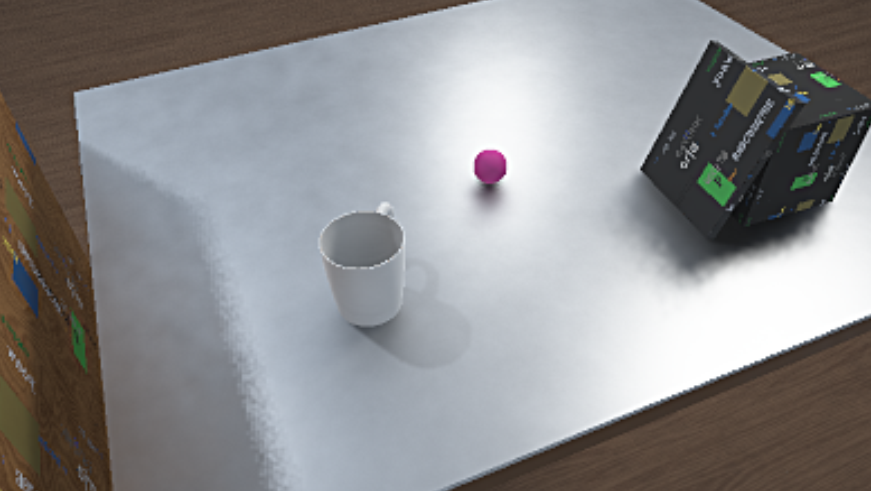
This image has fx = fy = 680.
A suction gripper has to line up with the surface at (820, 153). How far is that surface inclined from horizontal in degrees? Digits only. 90
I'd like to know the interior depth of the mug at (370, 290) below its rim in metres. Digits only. 0.075
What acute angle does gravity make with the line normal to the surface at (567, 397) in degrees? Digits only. 0
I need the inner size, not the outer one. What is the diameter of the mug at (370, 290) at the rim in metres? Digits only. 0.071
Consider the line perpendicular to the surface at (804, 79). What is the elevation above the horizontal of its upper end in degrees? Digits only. 90
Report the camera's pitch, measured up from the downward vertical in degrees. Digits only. 47
